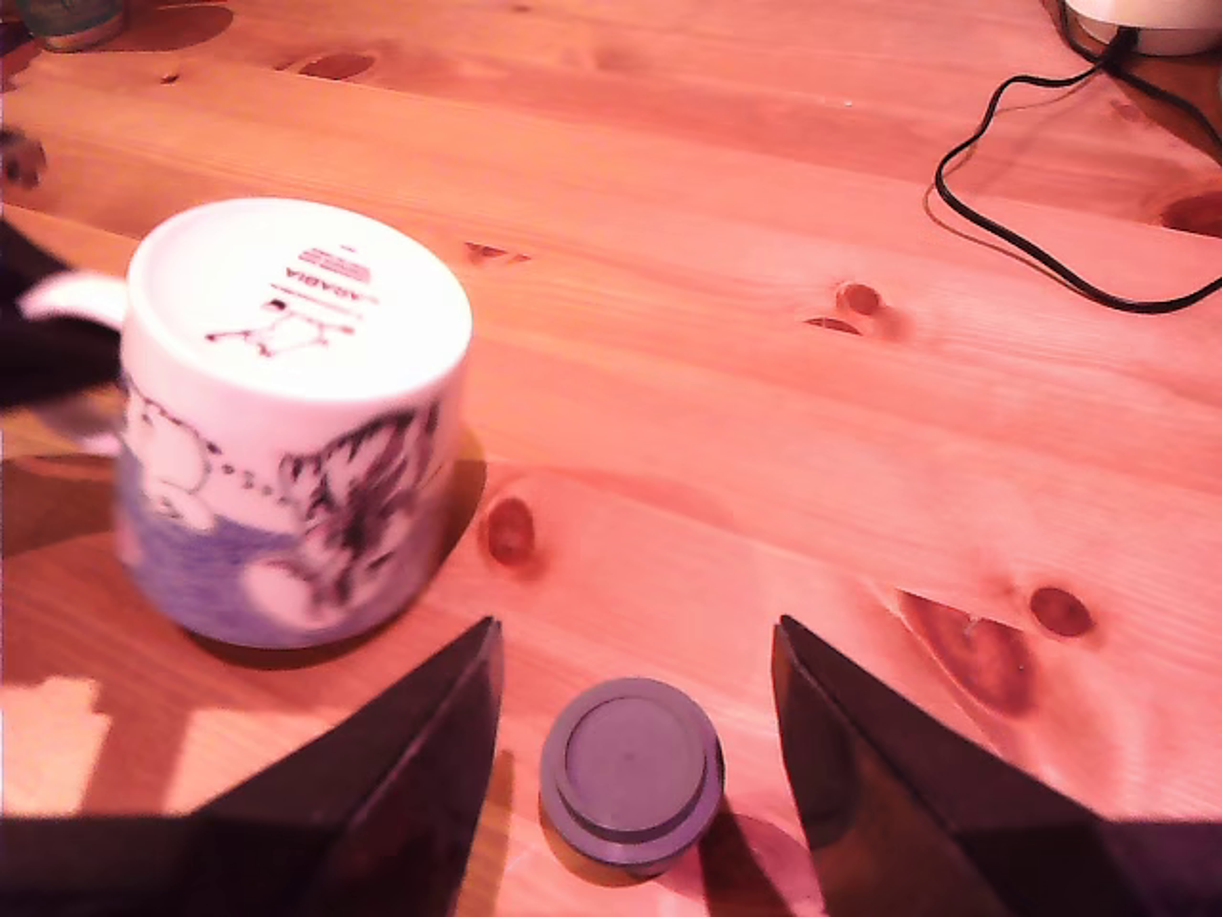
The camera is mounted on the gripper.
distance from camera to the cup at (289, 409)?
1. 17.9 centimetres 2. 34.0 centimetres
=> 1
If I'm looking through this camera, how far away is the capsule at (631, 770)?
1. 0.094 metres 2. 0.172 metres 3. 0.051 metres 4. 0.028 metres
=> 2
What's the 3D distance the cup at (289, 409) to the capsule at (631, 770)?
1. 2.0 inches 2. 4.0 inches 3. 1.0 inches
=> 2
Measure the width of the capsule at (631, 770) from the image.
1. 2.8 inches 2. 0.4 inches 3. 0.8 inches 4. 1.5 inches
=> 4
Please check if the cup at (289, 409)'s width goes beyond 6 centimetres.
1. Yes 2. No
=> 1
